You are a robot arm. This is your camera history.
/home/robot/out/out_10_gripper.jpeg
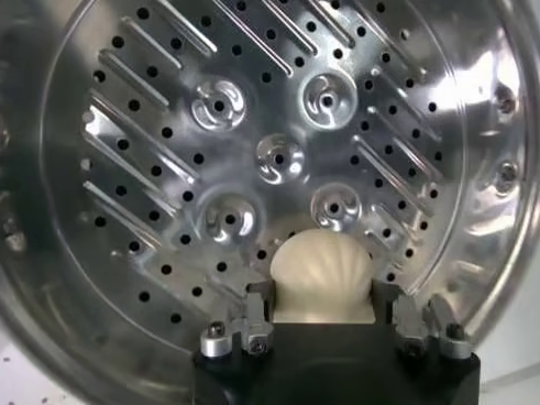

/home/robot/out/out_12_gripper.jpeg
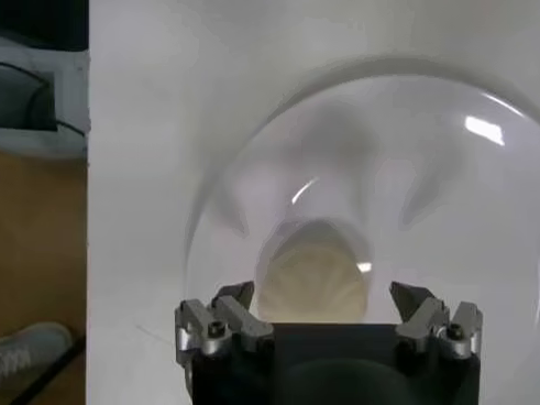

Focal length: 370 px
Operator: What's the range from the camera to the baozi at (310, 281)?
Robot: roughly 23.4 centimeters
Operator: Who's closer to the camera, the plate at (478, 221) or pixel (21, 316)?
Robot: the plate at (478, 221)
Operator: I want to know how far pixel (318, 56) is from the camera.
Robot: roughly 27.4 centimeters
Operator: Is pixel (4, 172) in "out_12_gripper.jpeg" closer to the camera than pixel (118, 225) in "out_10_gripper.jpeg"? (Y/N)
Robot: N
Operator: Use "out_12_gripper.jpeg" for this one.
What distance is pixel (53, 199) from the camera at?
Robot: roughly 109.5 centimeters
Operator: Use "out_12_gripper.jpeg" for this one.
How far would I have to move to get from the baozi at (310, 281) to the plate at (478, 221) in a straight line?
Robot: roughly 14.2 centimeters
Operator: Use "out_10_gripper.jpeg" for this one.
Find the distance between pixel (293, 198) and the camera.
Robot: roughly 24.4 centimeters
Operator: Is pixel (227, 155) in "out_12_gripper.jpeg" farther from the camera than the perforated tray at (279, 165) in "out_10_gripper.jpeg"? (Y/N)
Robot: Y
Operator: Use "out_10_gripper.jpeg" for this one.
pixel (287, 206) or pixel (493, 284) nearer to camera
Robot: pixel (493, 284)
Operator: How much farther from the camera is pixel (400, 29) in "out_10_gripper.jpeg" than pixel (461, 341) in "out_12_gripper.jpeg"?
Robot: 10.7 centimeters
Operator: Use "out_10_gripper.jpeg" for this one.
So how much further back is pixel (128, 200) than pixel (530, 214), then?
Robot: roughly 4.1 centimeters
